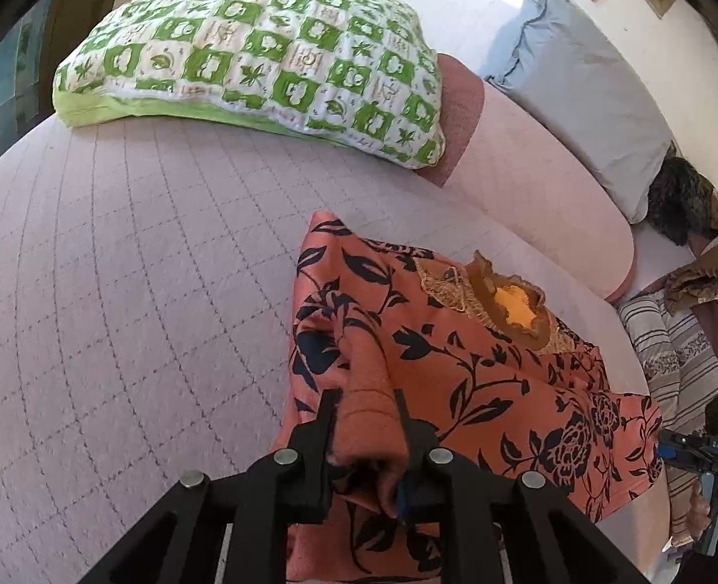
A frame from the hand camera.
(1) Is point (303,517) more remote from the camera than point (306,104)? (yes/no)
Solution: No
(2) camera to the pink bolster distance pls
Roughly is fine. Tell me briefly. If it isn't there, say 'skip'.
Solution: Close to 19 inches.
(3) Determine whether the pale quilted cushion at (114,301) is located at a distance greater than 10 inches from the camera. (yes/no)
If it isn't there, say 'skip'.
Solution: No
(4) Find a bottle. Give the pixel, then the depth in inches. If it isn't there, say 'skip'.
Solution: skip
